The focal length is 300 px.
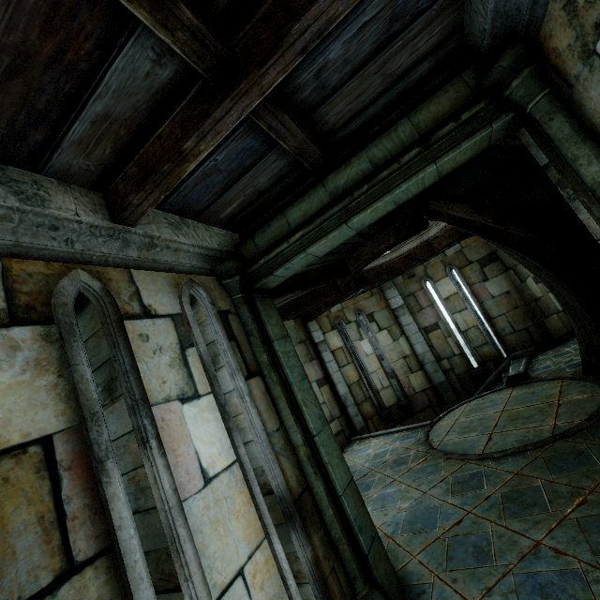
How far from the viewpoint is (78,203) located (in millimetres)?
2152

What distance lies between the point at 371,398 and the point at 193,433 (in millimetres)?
8863

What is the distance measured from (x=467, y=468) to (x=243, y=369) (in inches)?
169

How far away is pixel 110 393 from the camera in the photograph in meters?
2.01

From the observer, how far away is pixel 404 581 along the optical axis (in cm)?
328

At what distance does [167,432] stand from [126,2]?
232 cm

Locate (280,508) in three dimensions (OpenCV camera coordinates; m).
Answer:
(-0.16, 1.76, 2.53)

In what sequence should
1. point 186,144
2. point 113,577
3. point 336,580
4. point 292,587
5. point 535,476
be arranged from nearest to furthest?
point 113,577 < point 186,144 < point 292,587 < point 336,580 < point 535,476

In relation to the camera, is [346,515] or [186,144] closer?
[186,144]

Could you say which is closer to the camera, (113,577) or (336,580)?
(113,577)

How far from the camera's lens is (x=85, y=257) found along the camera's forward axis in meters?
2.18

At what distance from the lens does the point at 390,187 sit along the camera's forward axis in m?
2.81

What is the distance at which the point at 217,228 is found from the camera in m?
3.50

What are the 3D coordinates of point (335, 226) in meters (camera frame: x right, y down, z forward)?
(0.36, -0.75, 3.06)

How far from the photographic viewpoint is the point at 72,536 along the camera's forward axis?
1.45 meters

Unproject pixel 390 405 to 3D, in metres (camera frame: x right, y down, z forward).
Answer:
(3.10, 3.61, 10.27)

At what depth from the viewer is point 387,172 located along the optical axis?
2707mm

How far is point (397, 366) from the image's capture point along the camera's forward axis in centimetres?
1071

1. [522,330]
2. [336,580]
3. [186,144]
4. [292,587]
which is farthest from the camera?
[522,330]

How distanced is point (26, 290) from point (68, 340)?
39 centimetres

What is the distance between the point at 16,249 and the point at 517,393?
878 centimetres

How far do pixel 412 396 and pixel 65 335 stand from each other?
1064 cm

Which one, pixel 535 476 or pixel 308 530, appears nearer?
pixel 308 530
